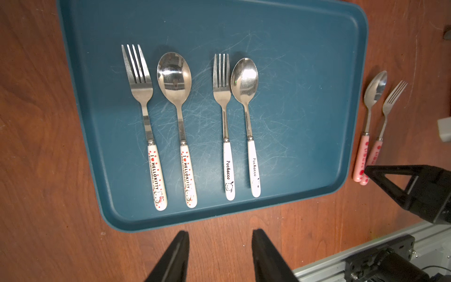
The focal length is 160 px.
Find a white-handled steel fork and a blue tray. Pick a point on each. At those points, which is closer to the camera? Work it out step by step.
White-handled steel fork: pixel (141, 87), depth ≈ 17.7 cm
Blue tray: pixel (303, 40), depth ≈ 21.7 cm
Compare the depths: 17.7 < 21.7
Closer: white-handled steel fork
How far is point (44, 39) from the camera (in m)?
0.154
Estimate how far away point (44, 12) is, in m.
0.150
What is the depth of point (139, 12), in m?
0.166
